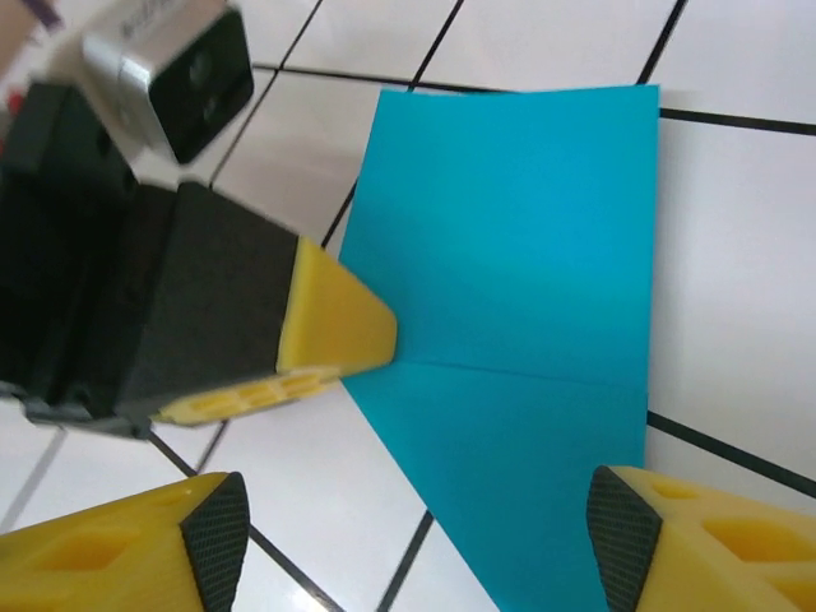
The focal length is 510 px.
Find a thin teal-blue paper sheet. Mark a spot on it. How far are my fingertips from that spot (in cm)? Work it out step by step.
Where the fingertips would meet: pixel (418, 497), depth ≈ 9.3 cm
Thin teal-blue paper sheet: pixel (500, 230), depth ≈ 17.7 cm
Forward = object depth − fingertip depth = 17.7 − 9.3 = 8.4 cm
Right of the fingertips ≈ 3.1 cm
Down from the fingertips ≈ -6.3 cm
Distance = √(forward² + right² + down²) = √(8.4² + 3.1² + (-6.3)²) = 10.9 cm
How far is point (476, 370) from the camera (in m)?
0.161
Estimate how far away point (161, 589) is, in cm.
6.4
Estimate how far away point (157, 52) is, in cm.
14.0
